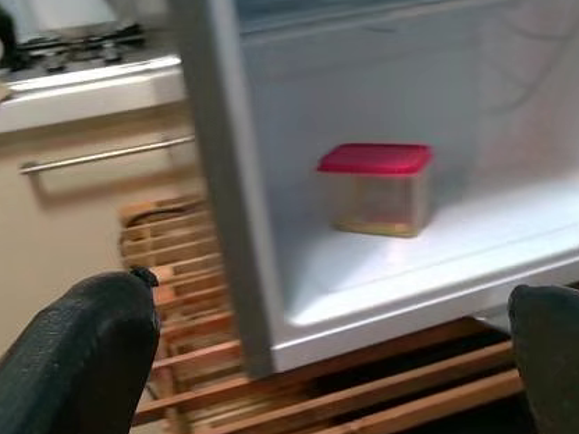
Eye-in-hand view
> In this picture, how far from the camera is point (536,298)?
9.3cm.
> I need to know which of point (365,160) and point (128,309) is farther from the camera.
Point (365,160).
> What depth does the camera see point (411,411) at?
36.9cm.
